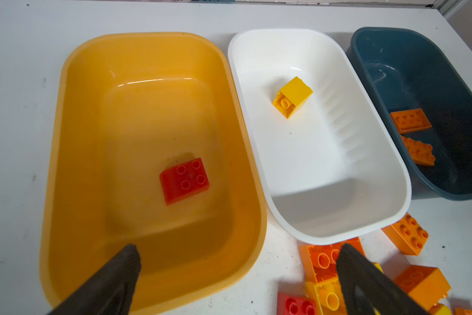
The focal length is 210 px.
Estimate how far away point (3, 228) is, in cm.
19.0
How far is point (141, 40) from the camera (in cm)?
23.3
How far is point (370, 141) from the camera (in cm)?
25.0
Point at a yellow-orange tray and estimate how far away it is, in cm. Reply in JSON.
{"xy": [78, 115], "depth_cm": 19.9}
